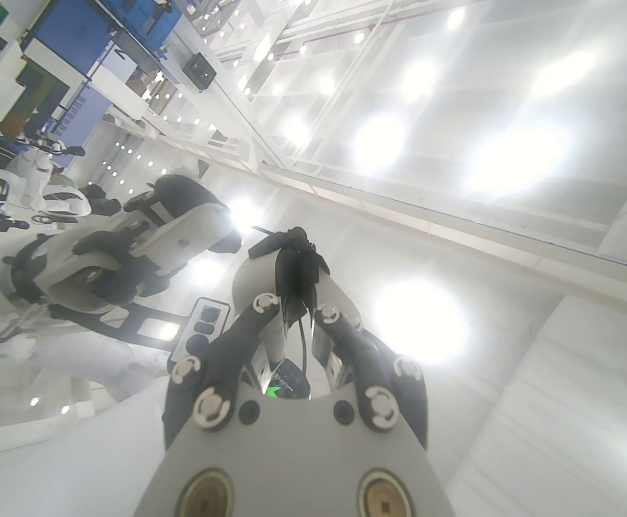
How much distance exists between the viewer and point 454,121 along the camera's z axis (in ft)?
9.112

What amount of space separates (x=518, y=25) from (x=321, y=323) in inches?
197.44

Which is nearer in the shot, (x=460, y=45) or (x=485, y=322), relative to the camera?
(x=485, y=322)

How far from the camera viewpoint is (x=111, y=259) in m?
0.150

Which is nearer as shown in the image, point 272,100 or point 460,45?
point 460,45

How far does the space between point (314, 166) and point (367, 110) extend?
1.304 metres

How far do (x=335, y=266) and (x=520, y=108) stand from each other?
8.489 ft

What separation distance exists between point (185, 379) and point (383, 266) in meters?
2.934

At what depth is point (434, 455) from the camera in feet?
5.939

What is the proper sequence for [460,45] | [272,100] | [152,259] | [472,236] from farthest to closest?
[272,100] → [460,45] → [472,236] → [152,259]

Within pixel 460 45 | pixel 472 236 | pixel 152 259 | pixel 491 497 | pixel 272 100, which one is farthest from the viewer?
pixel 272 100

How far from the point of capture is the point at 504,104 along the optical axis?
2.422 metres

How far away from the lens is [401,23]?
3.749 m

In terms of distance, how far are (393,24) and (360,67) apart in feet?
3.289

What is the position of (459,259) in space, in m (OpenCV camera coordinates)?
(1.710, 0.031, 2.363)

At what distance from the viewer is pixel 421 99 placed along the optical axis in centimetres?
306.5

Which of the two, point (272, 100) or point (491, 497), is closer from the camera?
point (491, 497)

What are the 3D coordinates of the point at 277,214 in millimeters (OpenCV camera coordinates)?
(-444, -779, 4019)

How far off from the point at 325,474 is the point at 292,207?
12.814ft

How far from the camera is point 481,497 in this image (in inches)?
49.69

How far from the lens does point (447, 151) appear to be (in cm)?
268.0

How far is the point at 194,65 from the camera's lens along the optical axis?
101.31 inches

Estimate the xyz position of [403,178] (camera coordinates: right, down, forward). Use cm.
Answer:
(129.7, -99.4, 276.9)
